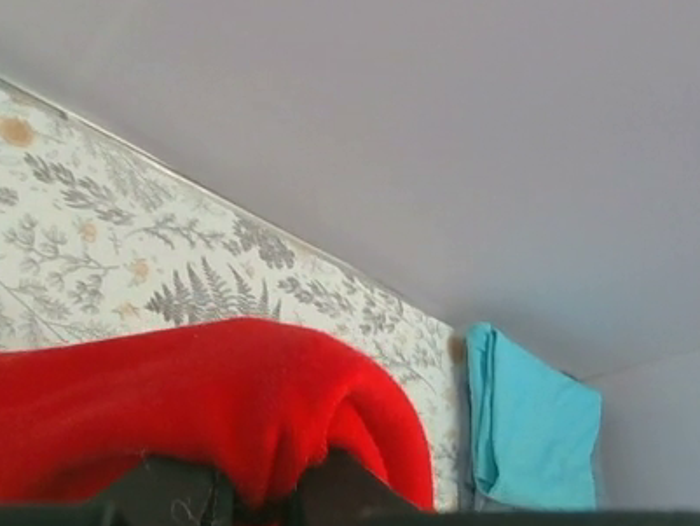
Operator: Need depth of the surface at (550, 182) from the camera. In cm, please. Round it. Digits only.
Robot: 69
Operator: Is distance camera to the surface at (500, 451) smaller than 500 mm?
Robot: No.
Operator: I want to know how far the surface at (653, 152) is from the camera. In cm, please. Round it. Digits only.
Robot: 65
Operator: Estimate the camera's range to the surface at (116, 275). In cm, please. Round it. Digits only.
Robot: 59
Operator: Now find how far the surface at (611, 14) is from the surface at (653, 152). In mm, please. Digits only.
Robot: 162
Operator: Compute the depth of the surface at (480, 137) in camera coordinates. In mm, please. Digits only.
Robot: 641
